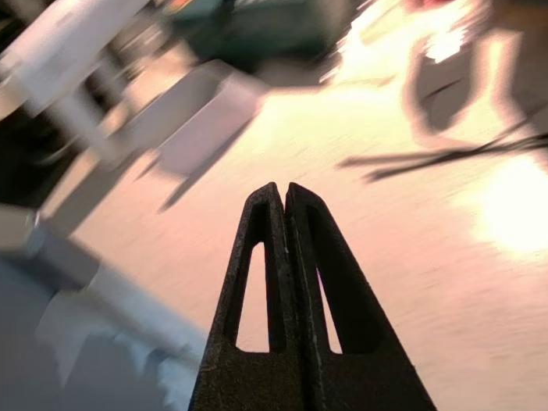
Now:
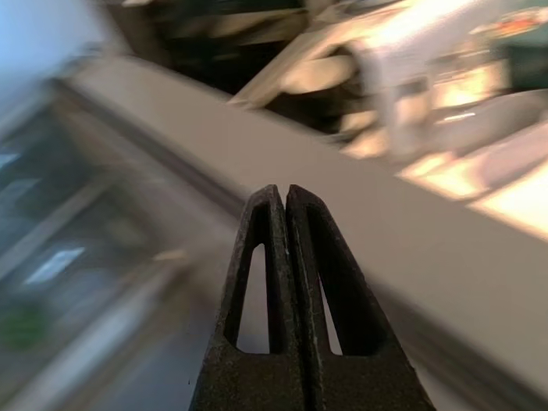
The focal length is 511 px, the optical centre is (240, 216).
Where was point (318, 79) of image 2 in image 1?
[4, 104]
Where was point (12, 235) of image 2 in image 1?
out of view
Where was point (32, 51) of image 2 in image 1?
out of view
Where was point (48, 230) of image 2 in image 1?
out of view
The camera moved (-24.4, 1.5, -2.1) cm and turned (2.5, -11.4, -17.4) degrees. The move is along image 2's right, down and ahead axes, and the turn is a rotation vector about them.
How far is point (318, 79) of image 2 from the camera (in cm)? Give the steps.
Same point in image 1: (4, 104)
Lens distortion: small
Without the rotation = (4, 104) rotated by (-2.5, 11.4, 17.4) degrees = (156, 87)
Shift in x = 156 − 318 = -162 px
Pixels from centre = 156 − 240 = -84 px
Depth = (focal length × move right − pixels from centre × move ahead) / shift = (511 × (-24.4) − (-84) × (-2.1)) / (-162) = (-12468.4 − 176.4) / (-162) = -12644.8 / (-162) = 78.1 cm
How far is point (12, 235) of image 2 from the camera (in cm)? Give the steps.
Same point in image 1: out of view, so can't triangulate
Depth ≈ 67.1 cm
